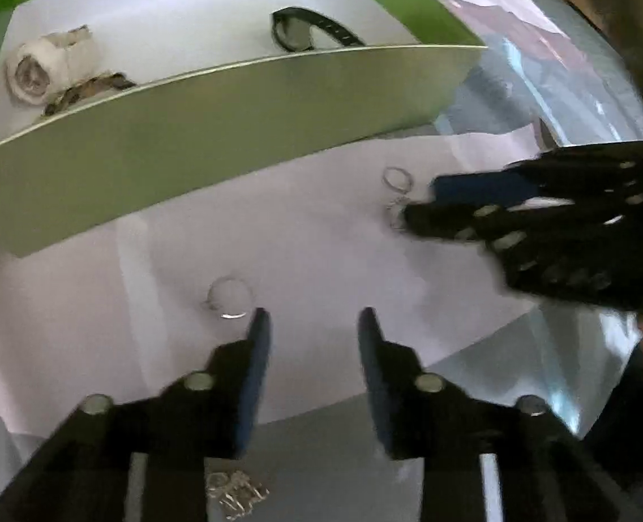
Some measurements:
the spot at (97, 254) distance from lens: 0.137 metres
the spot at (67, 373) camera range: 0.115 metres
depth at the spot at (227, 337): 0.142 metres
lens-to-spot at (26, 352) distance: 0.110 metres
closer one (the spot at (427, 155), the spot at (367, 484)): The spot at (367, 484)
